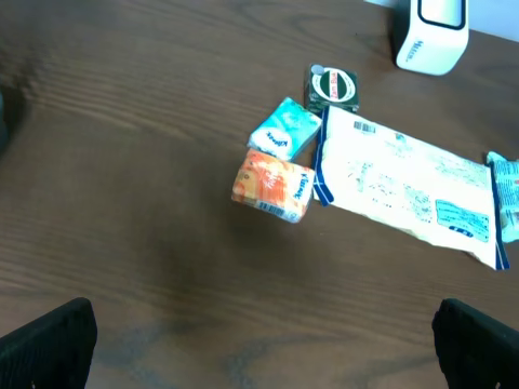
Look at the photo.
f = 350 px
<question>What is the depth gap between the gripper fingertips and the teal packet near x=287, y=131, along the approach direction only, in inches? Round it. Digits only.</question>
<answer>12</answer>
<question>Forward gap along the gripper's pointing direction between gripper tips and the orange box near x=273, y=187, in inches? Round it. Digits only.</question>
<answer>10</answer>
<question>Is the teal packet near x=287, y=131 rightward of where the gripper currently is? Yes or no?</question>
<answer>Yes.</answer>
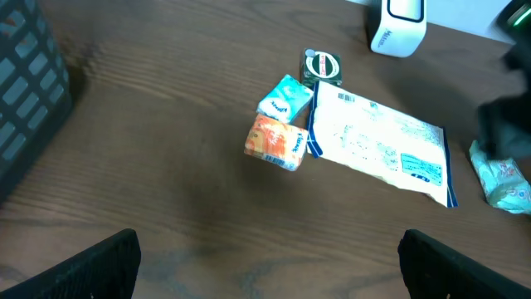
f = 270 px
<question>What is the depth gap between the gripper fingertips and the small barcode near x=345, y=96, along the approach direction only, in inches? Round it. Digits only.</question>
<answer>12</answer>
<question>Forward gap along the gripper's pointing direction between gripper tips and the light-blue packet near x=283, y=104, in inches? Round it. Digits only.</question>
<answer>11</answer>
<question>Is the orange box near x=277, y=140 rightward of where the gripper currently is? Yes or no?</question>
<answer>Yes.</answer>
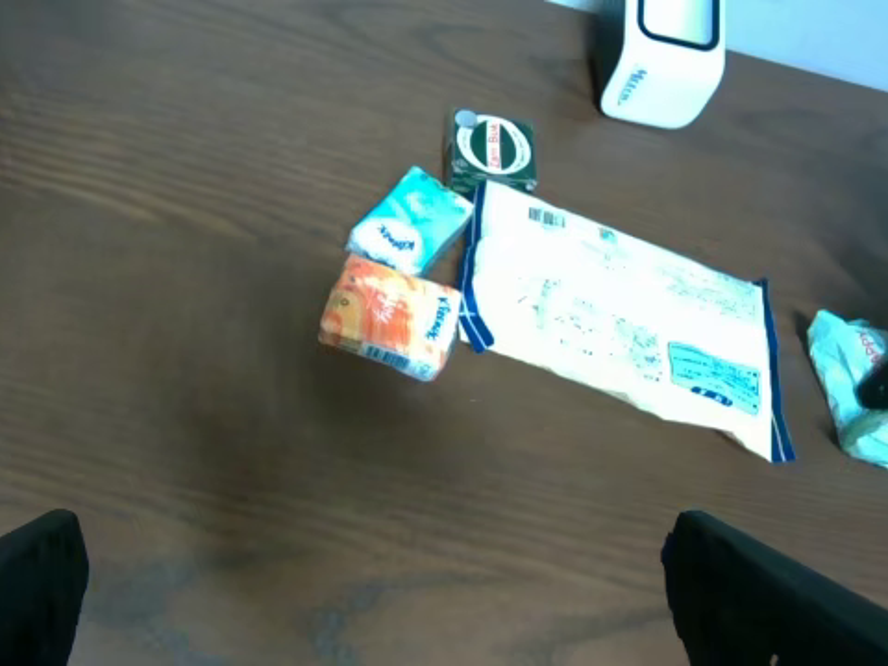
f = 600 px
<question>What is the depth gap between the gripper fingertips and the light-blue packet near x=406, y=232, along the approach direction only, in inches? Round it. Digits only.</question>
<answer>11</answer>
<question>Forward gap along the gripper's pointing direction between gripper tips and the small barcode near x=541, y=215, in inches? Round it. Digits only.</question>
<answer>12</answer>
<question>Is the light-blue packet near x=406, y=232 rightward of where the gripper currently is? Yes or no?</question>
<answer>Yes.</answer>
